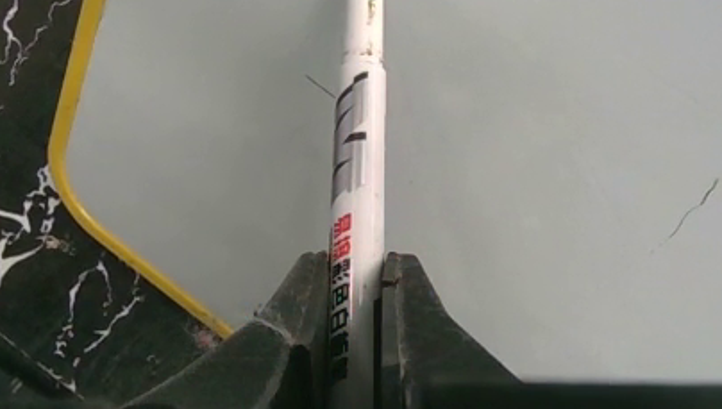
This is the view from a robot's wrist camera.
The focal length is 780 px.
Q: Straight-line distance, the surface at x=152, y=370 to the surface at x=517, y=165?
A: 16.9 centimeters
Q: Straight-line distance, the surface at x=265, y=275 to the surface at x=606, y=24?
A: 13.1 centimeters
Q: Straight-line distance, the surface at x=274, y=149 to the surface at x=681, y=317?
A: 11.0 centimeters
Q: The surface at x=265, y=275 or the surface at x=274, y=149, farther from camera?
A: the surface at x=265, y=275
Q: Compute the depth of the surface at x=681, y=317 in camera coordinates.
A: 17.7 centimeters
